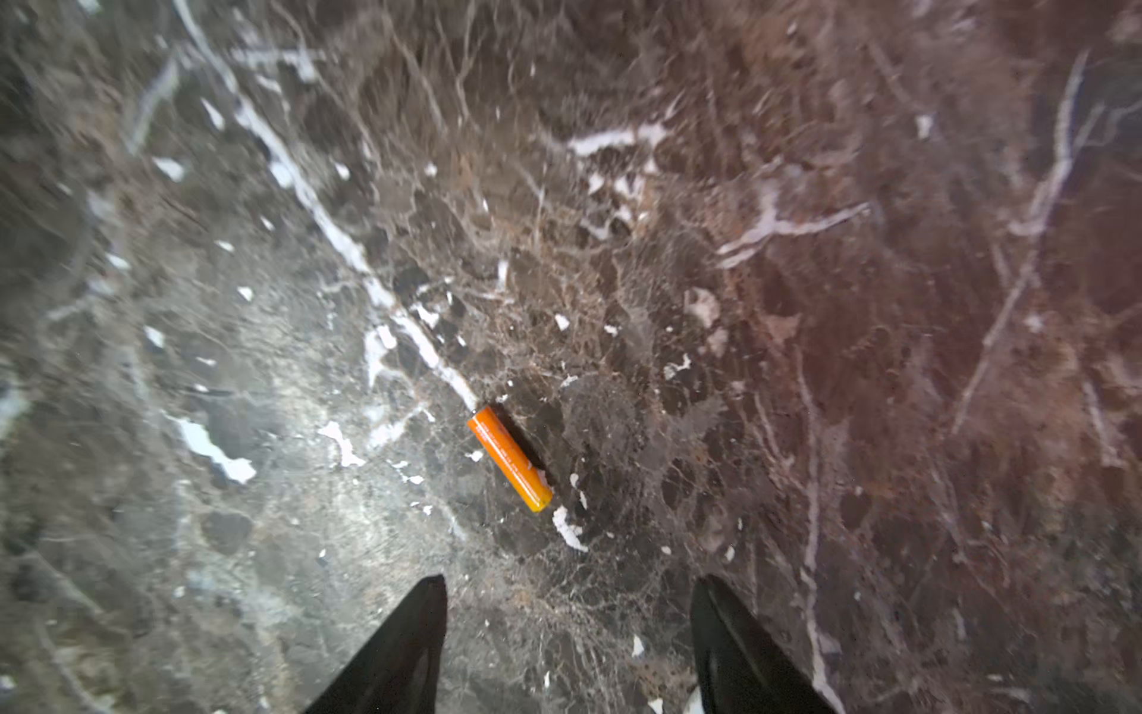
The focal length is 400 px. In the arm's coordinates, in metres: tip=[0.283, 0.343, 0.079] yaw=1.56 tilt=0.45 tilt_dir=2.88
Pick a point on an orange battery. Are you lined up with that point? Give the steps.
Orange battery: at (525, 477)
Going straight down, the gripper lands at: (541, 500)
Gap right in the image ≈ -0.007 m
Gap up in the image ≈ 0.009 m
Image right, in the arm's axes = (cos(yaw), sin(yaw)) = (cos(1.56), sin(1.56)) = (0.011, 1.000)
Image up, in the arm's axes = (-sin(yaw), cos(yaw)) = (-1.000, 0.011)
Move = gap right × image right + gap up × image up = -0.007 × (0.011, 1.000) + 0.009 × (-1.000, 0.011) = (-0.009, -0.007) m
Goal = tip + move = (0.283, 0.343) + (-0.009, -0.007) = (0.274, 0.336) m
Length of the move = √((-0.009)² + (-0.007)²) = 0.011 m
Lined up (within 0.02 m)? 0.011 < 0.02, so yes
